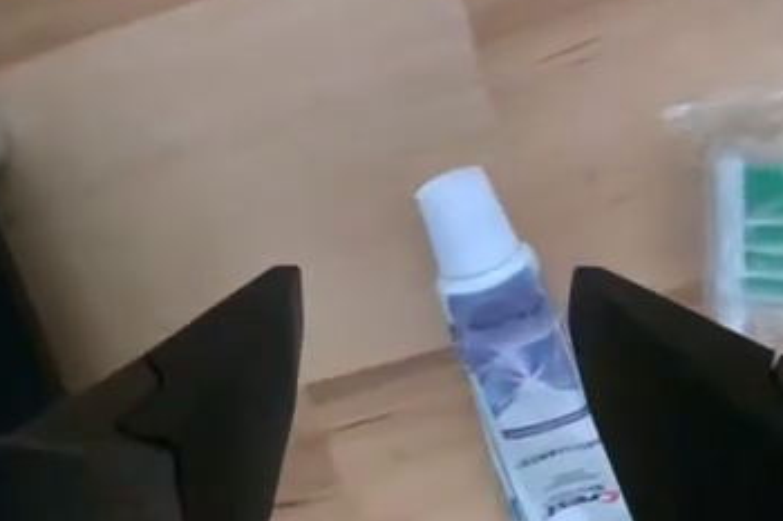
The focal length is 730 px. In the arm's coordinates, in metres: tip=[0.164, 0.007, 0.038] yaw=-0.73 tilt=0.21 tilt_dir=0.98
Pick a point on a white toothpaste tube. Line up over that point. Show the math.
White toothpaste tube: pixel (515, 363)
Going straight down, the gripper lands at: (430, 238)
Gap right in the image ≈ 0.018 m
Gap up in the image ≈ -0.027 m
Image right, in the arm's axes = (cos(yaw), sin(yaw)) = (cos(-0.73), sin(-0.73)) = (0.745, -0.667)
Image up, in the arm's axes = (-sin(yaw), cos(yaw)) = (0.667, 0.745)
Move = gap right × image right + gap up × image up = 0.018 × (0.745, -0.667) + (-0.027) × (0.667, 0.745) = (-0.005, -0.032) m
New position = tip + move = (0.164, 0.007) + (-0.005, -0.032) = (0.159, -0.025) m
Length of the move = √((-0.005)² + (-0.032)²) = 0.032 m
Already lined up (within 0.02 m)? 0.032 ≥ 0.02, so no
